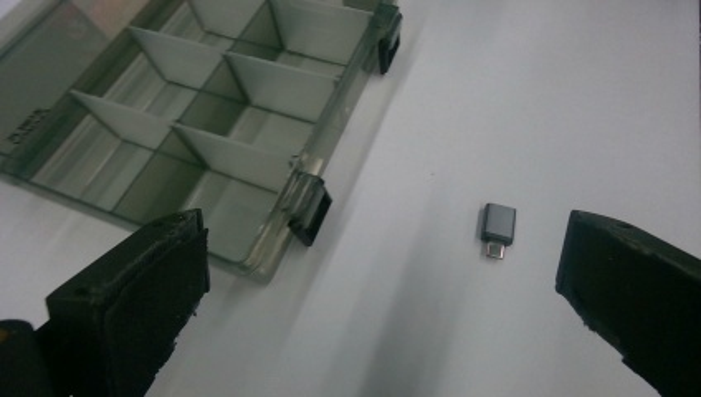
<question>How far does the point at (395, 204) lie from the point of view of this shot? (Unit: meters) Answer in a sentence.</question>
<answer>The point at (395, 204) is at a depth of 0.190 meters.</answer>
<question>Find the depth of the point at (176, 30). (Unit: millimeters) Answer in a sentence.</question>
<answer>From the lens, the point at (176, 30) is about 241 millimeters away.</answer>
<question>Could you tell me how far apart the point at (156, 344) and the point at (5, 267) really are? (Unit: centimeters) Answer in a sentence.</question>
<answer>The estimated distance from the point at (5, 267) to the point at (156, 344) is 18.8 centimeters.</answer>
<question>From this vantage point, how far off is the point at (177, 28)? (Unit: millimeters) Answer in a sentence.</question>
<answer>The camera is separated from the point at (177, 28) by 240 millimeters.</answer>
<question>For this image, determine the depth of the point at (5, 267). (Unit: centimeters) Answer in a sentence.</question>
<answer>The range from the camera to the point at (5, 267) is 18.7 centimeters.</answer>
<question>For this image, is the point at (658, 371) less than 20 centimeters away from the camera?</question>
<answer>Yes.</answer>
